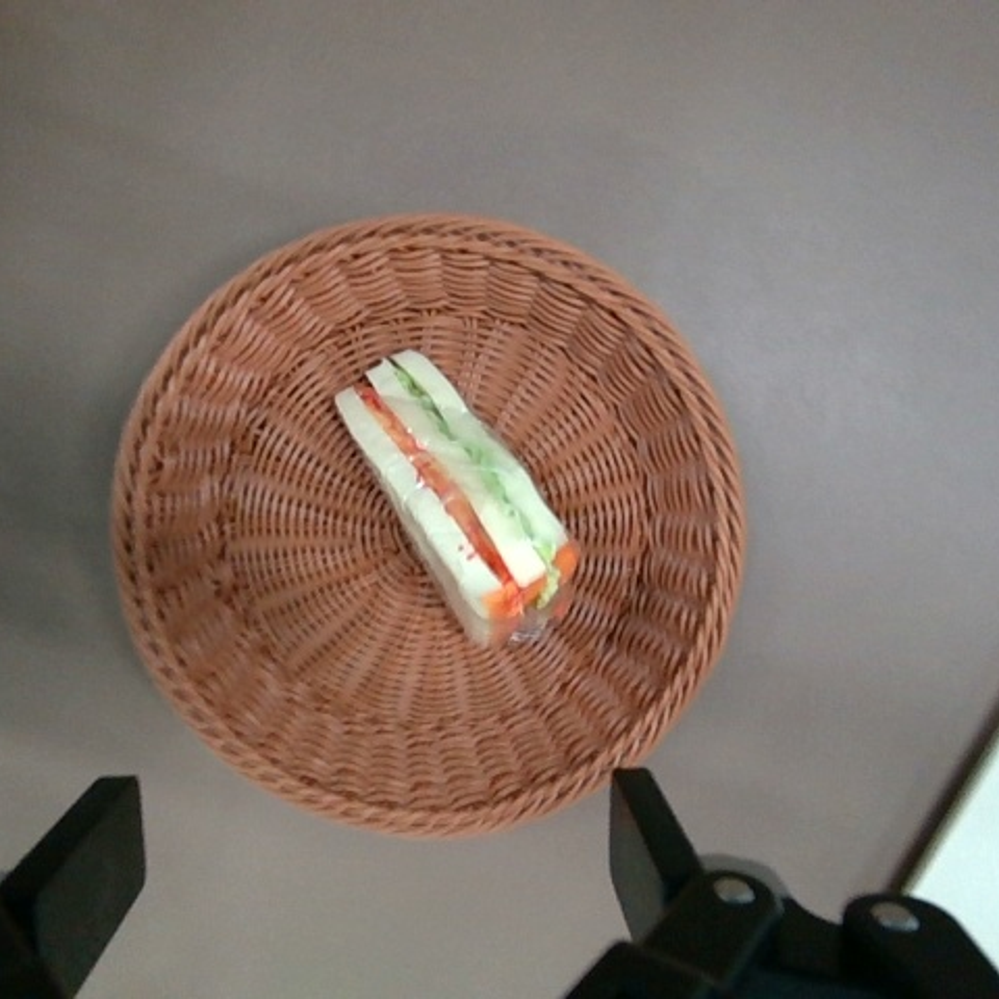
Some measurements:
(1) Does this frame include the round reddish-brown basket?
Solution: yes
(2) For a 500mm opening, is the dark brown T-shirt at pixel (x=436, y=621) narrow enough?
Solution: I'd need a view that shows the dark brown T-shirt, and this one doesn't.
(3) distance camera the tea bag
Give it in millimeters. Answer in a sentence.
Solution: I can't tell, because I don't see any tea bag.
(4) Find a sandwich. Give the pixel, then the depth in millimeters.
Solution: (x=454, y=494), 324mm
